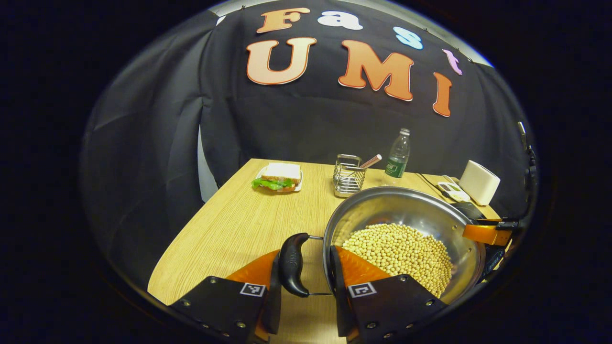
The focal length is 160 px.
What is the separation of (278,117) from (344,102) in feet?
0.984

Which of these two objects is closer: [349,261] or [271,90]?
[349,261]

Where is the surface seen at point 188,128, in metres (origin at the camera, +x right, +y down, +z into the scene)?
(-0.528, -0.235, 0.504)

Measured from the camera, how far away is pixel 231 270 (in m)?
0.172

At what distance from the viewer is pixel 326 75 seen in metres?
0.519

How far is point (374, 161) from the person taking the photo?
337 millimetres

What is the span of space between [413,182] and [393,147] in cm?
24.1

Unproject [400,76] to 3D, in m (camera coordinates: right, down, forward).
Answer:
(0.441, -0.522, 0.464)

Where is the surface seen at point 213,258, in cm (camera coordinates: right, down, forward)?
(-15.5, 15.9, 18.3)

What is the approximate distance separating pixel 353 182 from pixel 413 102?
1.893 feet

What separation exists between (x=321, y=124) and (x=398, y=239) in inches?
23.05

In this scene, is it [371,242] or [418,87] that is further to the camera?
[418,87]

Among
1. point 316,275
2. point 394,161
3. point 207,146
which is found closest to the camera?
point 316,275

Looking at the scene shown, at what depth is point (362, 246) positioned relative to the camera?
196 mm

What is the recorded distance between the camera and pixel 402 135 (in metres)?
0.387

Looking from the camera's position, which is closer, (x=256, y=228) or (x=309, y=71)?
(x=256, y=228)

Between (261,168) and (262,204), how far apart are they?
22.2cm

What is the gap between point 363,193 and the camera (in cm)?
22.2

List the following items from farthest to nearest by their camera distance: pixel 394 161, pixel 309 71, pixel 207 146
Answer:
1. pixel 207 146
2. pixel 309 71
3. pixel 394 161

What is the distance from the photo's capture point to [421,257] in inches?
6.36

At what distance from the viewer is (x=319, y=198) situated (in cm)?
40.6

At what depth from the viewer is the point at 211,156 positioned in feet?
2.119

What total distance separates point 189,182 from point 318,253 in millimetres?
665
